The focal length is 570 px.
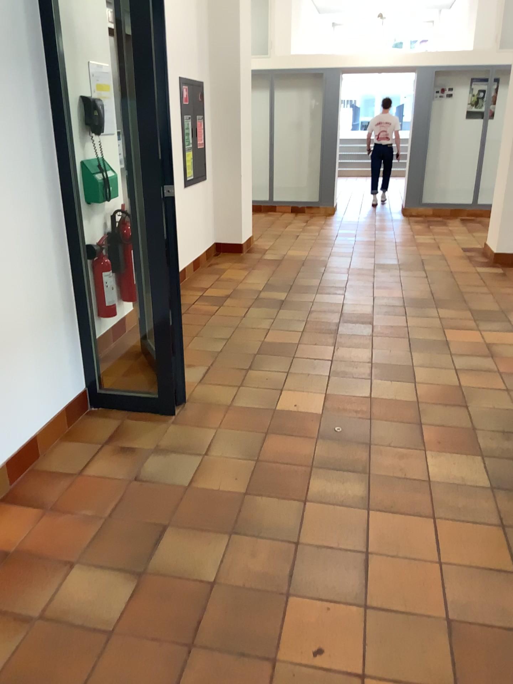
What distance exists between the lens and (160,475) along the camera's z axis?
8.13 feet

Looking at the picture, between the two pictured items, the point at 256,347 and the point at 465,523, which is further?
the point at 256,347

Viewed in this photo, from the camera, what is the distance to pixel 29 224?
8.03 feet

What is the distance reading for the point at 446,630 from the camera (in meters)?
1.73

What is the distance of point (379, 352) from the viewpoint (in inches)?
148

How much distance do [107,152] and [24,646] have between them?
2819mm

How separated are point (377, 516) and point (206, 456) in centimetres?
82

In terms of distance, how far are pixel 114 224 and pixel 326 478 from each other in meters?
2.19

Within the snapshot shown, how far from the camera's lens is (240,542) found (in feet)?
6.86

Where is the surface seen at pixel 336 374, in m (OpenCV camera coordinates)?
(0.49, 0.24, 3.45)

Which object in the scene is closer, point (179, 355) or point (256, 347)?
point (179, 355)

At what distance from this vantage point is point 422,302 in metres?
4.73

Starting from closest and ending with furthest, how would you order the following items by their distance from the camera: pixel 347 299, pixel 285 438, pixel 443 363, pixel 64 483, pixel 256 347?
pixel 64 483, pixel 285 438, pixel 443 363, pixel 256 347, pixel 347 299

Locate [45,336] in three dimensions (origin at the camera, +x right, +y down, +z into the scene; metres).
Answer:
(-0.96, 0.01, 2.61)

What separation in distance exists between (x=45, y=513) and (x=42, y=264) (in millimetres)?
1075

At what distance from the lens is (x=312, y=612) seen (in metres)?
1.79

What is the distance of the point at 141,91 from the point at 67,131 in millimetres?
429

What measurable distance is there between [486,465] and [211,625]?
57.1 inches

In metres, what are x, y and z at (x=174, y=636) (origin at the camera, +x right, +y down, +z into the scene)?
(-0.25, 0.91, 1.71)

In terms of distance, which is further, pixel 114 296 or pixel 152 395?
pixel 114 296

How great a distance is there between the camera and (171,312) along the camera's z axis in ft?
11.3

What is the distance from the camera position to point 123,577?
1.93 m

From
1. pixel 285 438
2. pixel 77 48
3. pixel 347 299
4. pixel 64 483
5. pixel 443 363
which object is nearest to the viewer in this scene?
pixel 64 483
